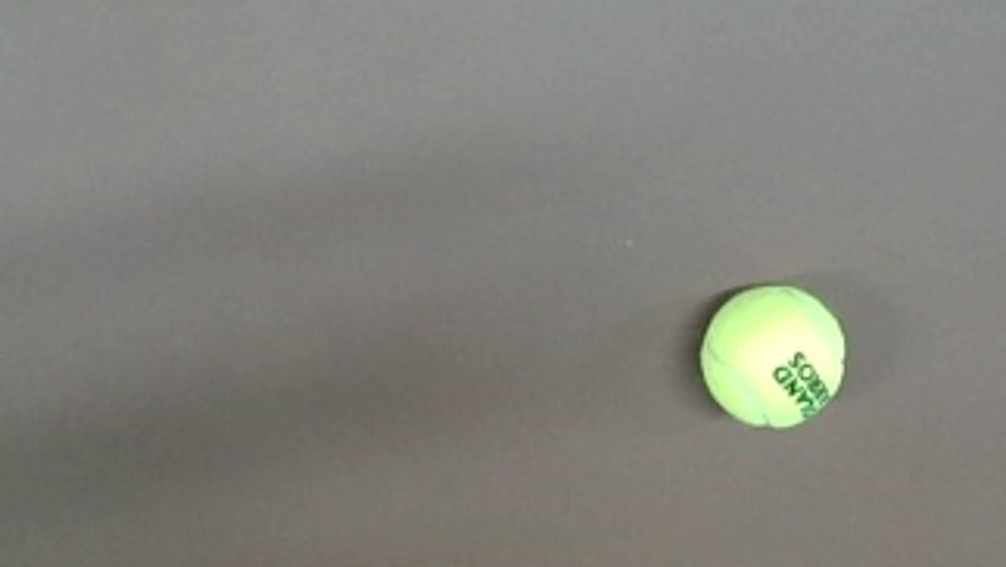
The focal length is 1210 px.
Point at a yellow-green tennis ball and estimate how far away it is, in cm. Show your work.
Location: (770, 356)
Opposite edges: (702, 356), (842, 356)
Size in pixels = 842 − 702 = 140 px
True size ≈ 6.6 cm
Depth = focal length × true size ÷ size in pixels = 1210 × 6.6 ÷ 140 = 57.0 cm
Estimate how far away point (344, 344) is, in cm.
61.8
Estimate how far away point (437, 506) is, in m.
0.636
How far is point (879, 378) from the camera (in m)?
0.623
